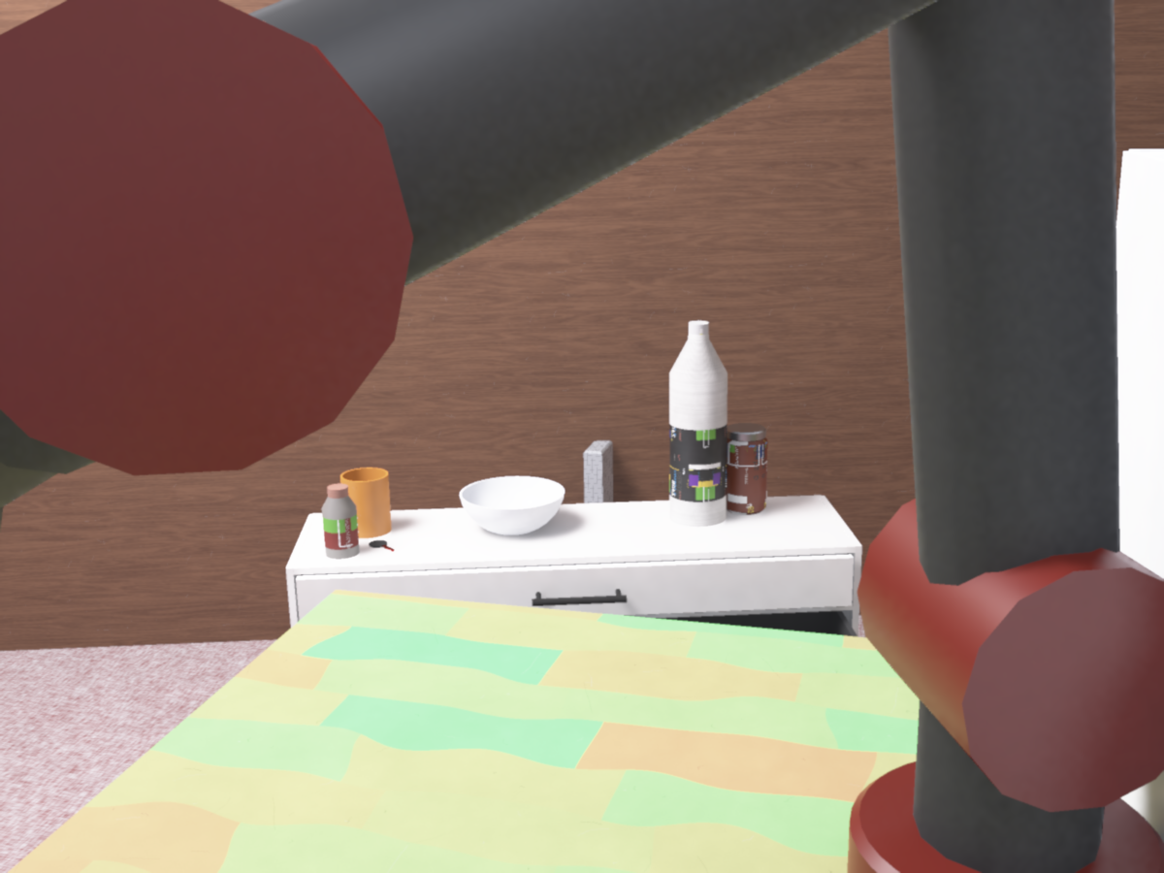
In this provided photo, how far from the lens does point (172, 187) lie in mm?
260

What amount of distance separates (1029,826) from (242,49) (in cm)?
41.6

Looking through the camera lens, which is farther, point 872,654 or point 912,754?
point 872,654

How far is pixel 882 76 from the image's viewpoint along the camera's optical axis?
2.52m

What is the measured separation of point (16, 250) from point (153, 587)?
2.60m

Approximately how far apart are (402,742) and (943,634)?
1.066 ft

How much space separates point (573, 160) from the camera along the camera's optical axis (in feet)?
1.10

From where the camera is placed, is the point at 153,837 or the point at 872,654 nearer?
the point at 153,837

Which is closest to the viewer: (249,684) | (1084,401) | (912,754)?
(1084,401)

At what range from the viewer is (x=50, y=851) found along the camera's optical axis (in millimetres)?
609

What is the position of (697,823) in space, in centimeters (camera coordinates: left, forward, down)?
(-5.5, 62.1, 18.3)

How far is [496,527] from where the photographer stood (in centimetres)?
197.1

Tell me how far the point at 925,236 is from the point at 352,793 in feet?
1.28

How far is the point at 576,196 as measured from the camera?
8.360 feet

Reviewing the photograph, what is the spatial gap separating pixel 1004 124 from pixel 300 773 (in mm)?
461

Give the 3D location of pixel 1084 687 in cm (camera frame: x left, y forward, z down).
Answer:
(-18.2, 47.5, 9.1)

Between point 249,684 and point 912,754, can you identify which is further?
point 249,684

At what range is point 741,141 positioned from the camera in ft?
8.32

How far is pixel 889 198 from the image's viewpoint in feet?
8.48

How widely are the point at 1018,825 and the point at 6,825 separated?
1.98 m

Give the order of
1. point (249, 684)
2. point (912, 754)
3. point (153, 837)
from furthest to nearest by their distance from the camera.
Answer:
point (249, 684) → point (912, 754) → point (153, 837)

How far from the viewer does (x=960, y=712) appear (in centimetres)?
47.3

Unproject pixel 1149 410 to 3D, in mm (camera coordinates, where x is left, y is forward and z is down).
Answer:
(-252, 582, -11)
